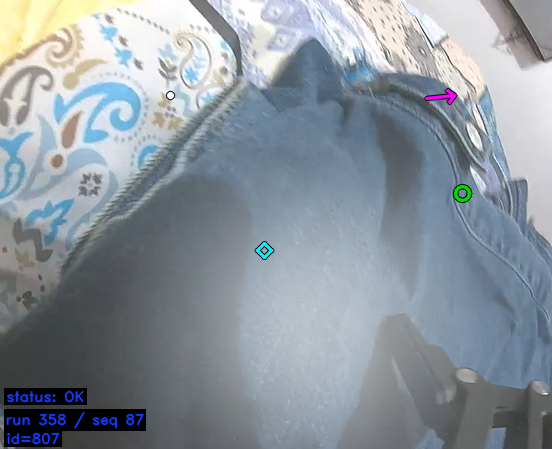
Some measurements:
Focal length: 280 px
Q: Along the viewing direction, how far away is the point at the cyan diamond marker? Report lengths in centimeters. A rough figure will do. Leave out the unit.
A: 8
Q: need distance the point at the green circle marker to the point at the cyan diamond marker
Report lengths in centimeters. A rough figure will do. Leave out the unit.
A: 13
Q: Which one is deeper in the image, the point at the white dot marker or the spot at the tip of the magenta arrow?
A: spot at the tip of the magenta arrow
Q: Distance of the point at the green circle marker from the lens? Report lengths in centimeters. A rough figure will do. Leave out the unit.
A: 14
